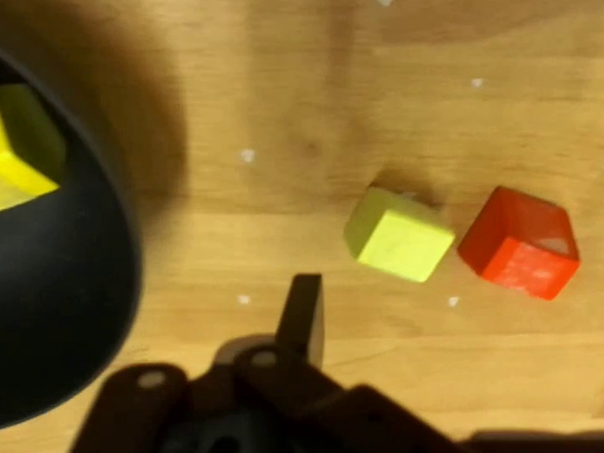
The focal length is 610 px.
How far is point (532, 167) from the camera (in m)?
0.28
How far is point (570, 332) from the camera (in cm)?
34.5
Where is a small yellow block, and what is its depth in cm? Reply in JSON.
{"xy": [399, 234], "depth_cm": 24.9}
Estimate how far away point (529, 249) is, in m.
0.26
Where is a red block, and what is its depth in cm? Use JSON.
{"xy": [518, 249], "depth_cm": 26.2}
